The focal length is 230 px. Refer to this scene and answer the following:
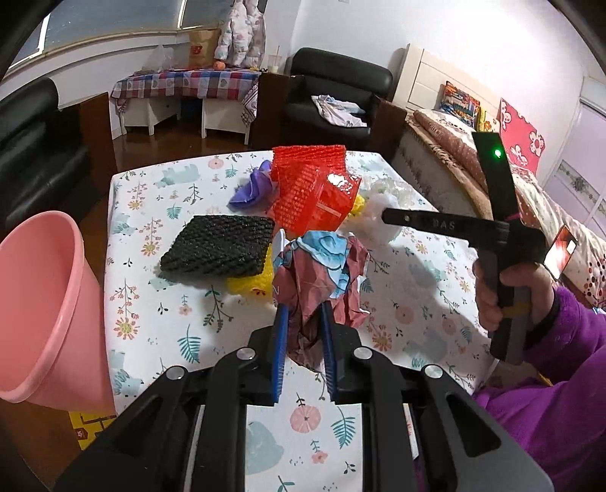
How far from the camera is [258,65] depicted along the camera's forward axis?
1413mm

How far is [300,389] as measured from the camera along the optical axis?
0.150 metres

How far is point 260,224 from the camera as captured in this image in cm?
22.1

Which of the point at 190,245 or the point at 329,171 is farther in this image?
the point at 329,171

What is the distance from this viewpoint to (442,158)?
2.507ft

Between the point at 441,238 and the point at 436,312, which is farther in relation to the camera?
the point at 441,238

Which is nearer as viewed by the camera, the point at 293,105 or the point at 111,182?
the point at 111,182

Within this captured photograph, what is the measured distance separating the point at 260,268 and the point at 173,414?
141 millimetres

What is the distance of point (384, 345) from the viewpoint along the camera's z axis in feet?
0.614

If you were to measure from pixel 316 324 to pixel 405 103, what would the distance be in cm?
202.2

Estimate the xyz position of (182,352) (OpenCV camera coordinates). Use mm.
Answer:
(-92, 78, 147)

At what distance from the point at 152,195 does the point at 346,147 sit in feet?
4.112

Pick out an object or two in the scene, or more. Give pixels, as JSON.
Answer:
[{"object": "pink bin", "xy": [41, 314]}]

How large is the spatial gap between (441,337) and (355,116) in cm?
144.2

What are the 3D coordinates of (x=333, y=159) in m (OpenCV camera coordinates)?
(0.035, -0.107, 0.264)

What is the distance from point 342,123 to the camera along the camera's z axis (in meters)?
1.198

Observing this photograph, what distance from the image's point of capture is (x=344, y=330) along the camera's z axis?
0.096 m

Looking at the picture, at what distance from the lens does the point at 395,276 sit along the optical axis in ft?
0.821
